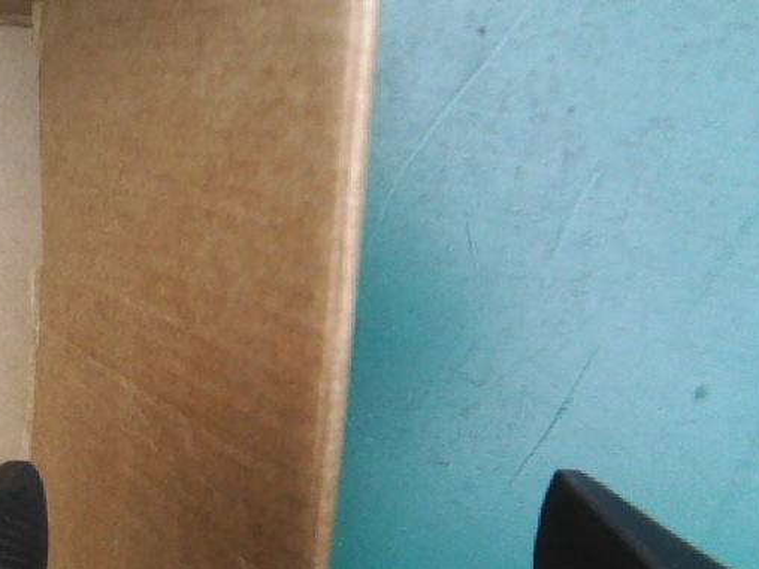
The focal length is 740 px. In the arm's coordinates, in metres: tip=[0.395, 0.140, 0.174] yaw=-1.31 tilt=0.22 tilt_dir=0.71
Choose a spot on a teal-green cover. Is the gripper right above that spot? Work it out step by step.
Teal-green cover: at (561, 306)
Going straight down, the gripper lands at: (292, 517)
Gap right in the picture: about 0.065 m
Gap up in the picture: about 0.024 m
Picture right, in the arm's axes = (cos(yaw), sin(yaw)) = (cos(-1.31), sin(-1.31)) = (0.258, -0.966)
Picture up, in the arm's axes = (-sin(yaw), cos(yaw)) = (0.966, 0.258)
Move = gap right * picture right + gap up * picture up = 0.065 * (0.258, -0.966) + 0.024 * (0.966, 0.258) = (0.040, -0.057) m
New position = tip + move = (0.395, 0.140) + (0.040, -0.057) = (0.435, 0.083) m
Length of the move = sqrt(0.040^2 + (-0.057)^2) = 0.070 m
Lined up (within 0.02 m)? 0.070 >= 0.02, so no
